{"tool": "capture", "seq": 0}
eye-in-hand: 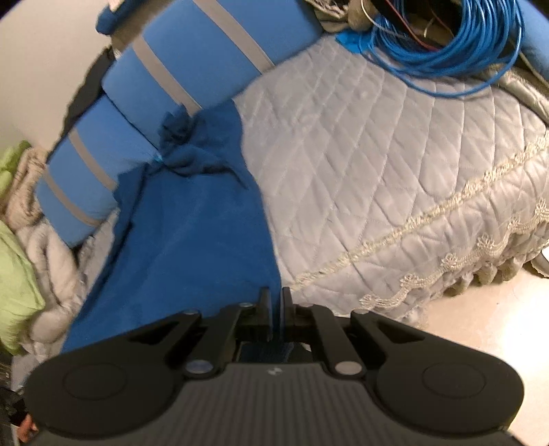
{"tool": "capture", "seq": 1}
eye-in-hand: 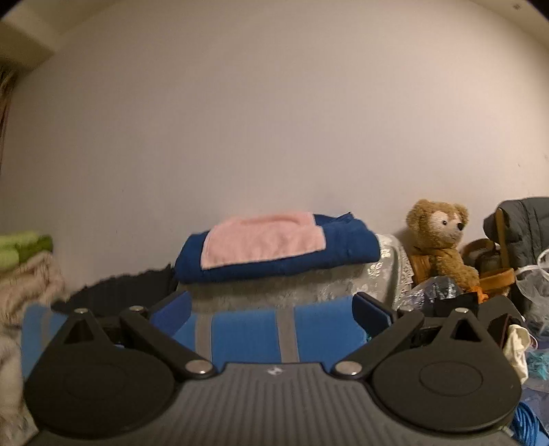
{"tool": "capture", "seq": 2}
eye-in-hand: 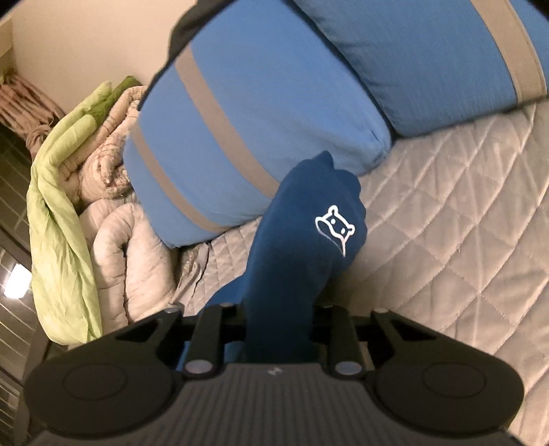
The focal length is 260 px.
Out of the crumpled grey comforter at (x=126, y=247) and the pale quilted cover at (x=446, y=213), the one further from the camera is the crumpled grey comforter.
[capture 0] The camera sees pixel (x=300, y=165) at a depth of 14.0in.
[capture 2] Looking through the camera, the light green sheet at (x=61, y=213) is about 18.1in away.
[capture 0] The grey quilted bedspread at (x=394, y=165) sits 10.7in from the camera.
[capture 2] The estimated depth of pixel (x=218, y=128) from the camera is 13.7in.
